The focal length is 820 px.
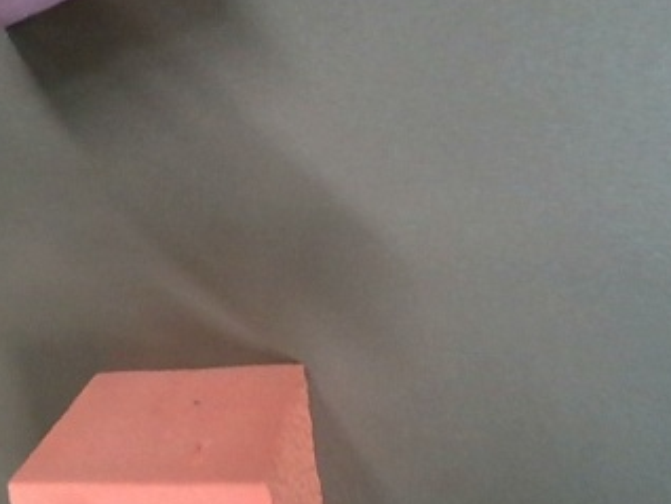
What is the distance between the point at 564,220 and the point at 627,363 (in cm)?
4.1

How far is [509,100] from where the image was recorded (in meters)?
0.198

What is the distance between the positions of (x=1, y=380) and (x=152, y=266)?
0.063 m

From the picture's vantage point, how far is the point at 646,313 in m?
0.210

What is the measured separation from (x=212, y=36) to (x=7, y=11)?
0.049 metres

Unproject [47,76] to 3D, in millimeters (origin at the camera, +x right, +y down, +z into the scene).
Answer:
(-75, -46, 205)

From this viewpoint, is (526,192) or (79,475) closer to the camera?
(79,475)

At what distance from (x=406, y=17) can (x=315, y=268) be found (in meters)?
0.066

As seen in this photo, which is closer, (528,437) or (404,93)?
(404,93)

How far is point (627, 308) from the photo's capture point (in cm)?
21.0

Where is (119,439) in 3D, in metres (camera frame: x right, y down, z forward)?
(-0.051, 0.044, 0.188)

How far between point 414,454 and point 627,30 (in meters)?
0.119

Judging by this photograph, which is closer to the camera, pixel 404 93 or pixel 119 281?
pixel 404 93

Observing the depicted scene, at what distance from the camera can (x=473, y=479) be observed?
0.229 m

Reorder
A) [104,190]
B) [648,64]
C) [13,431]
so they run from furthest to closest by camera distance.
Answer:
[13,431] → [104,190] → [648,64]

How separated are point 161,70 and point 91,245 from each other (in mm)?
52

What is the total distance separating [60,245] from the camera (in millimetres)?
220

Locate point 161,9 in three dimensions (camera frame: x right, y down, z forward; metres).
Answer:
(-0.043, -0.060, 0.198)

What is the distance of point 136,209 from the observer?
21.4 centimetres

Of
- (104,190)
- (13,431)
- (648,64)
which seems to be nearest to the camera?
(648,64)

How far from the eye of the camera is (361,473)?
0.760 ft

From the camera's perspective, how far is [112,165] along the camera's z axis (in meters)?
0.211

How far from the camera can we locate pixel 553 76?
0.195 meters
